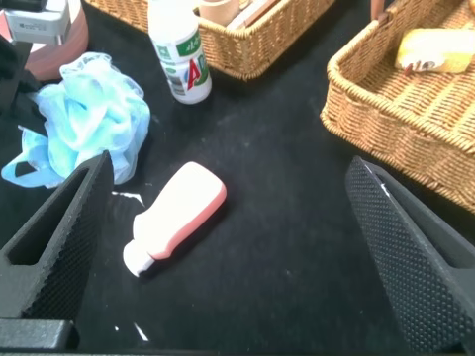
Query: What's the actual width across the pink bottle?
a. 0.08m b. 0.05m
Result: b
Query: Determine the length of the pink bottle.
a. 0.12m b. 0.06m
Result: a
